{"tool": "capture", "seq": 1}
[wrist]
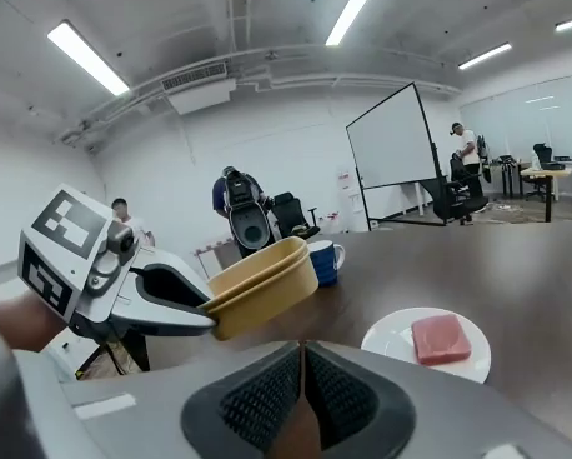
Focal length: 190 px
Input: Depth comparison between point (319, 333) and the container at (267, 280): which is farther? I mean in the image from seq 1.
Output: Of point (319, 333) and the container at (267, 280), the more distant from the viewpoint is point (319, 333).
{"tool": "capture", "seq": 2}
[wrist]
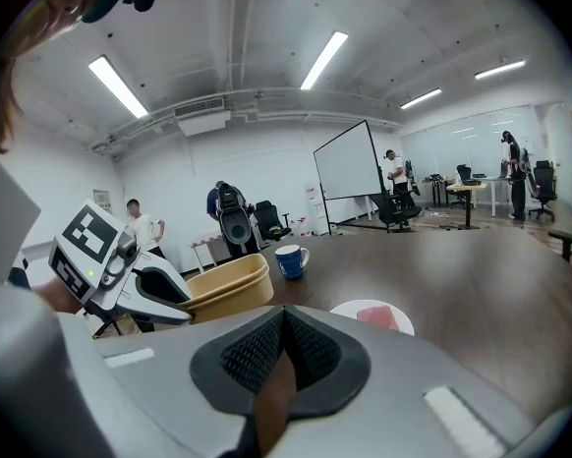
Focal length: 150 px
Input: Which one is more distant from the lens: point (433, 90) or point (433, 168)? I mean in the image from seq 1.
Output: Depth comparison of point (433, 90) and point (433, 168): the farther is point (433, 90).
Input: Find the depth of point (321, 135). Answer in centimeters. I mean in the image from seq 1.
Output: Point (321, 135) lies at roughly 340 centimeters from the camera.
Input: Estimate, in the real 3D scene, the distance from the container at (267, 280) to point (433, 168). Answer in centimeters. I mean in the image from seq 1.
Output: The container at (267, 280) and point (433, 168) sit about 199 centimeters from each other.
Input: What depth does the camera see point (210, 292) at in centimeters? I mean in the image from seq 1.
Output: Point (210, 292) appears at a camera distance of 21 centimeters.
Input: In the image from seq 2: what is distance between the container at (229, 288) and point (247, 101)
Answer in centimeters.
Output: The vector from the container at (229, 288) to point (247, 101) has a length of 359 centimeters.
